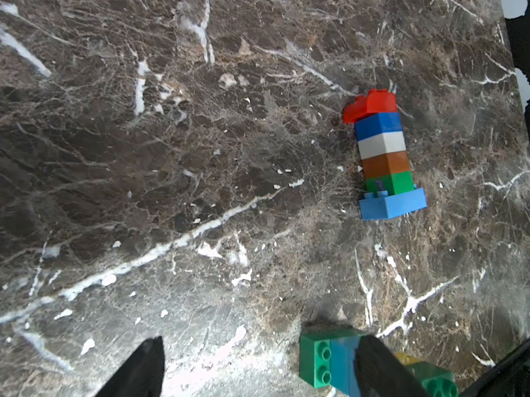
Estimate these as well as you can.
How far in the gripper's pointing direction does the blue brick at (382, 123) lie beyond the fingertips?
Roughly 8.6 inches
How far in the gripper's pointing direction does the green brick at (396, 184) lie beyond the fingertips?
Roughly 7.5 inches
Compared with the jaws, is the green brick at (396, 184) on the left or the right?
Right
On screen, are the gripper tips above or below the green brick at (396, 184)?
Below
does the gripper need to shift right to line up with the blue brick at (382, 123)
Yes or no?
Yes
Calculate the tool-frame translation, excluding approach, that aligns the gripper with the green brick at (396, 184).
5.4 inches to the right; 1.6 inches down
